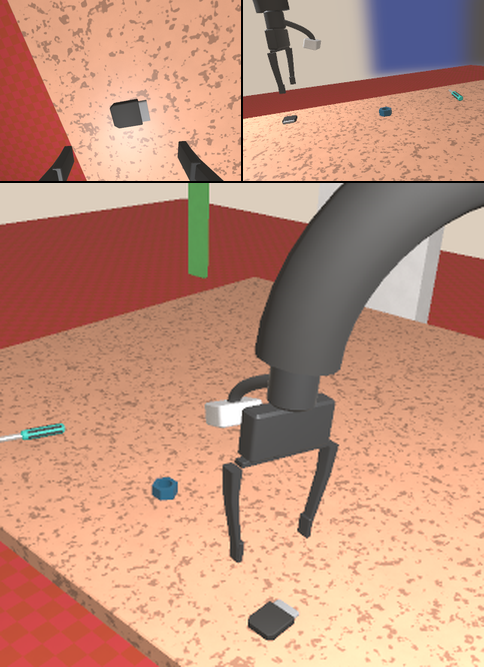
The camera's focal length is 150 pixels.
Prompt: If I'm looking through this camera, how far away is the plug at (x=129, y=113) (centimetres)?
Response: Around 20.8cm

Prompt: Taking depth into account, what's the distance between the plug at (x=129, y=113) and the spot at (x=114, y=3) (centimetres)?
Response: Around 13.8cm

Prompt: Estimate the camera's range to the spot at (x=111, y=145). I need it in centimetres.
Response: Around 23.8cm

Prompt: The spot at (x=38, y=165) — depth (centimetres)?
Response: Around 113.4cm

Prompt: Which has the lower depth value, the spot at (x=238, y=14) or the spot at (x=2, y=91)?
Response: The spot at (x=238, y=14)

